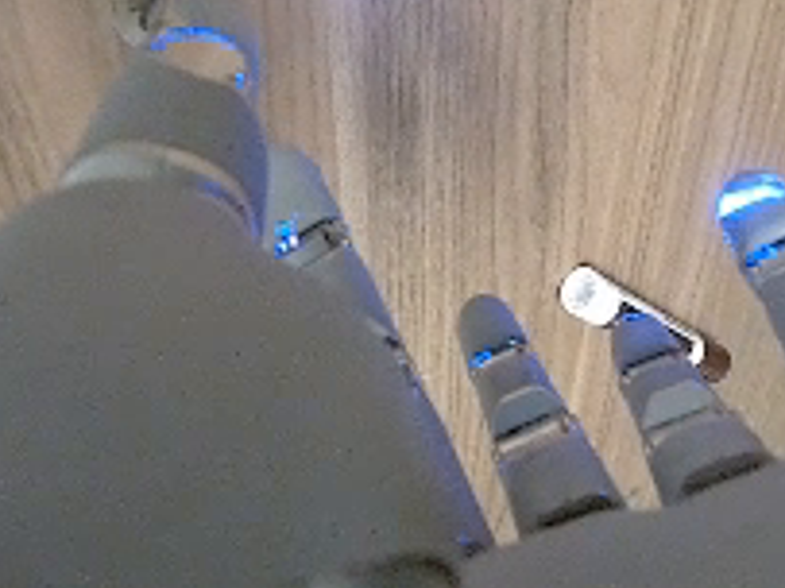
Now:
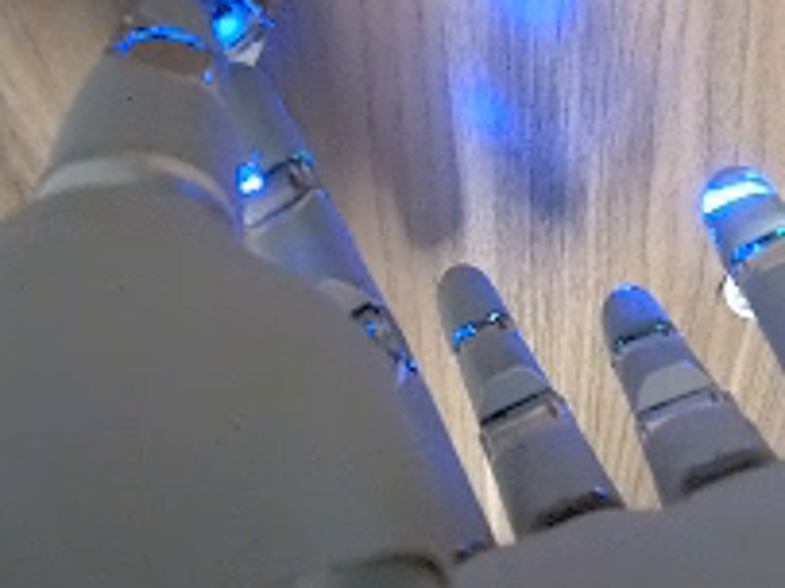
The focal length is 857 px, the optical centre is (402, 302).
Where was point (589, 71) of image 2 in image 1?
[442, 87]
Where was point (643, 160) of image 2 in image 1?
[489, 168]
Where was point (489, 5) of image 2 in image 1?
[363, 23]
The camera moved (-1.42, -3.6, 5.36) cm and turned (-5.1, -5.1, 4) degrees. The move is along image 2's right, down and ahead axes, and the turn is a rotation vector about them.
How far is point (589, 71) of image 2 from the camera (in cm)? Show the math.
In image 1: (442, 87)
Lens distortion: small, but non-square pixels can throw off triangulation
Depth by eye ≈ 20.6 cm
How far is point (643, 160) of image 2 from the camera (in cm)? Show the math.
In image 1: (489, 168)
Lens distortion: small, but non-square pixels can throw off triangulation
Depth by eye ≈ 23.5 cm
